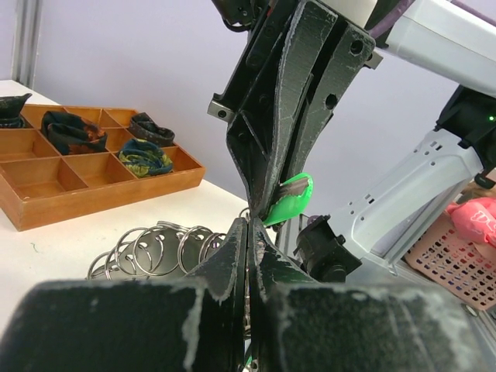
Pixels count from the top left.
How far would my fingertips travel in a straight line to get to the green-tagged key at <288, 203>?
0.023 m
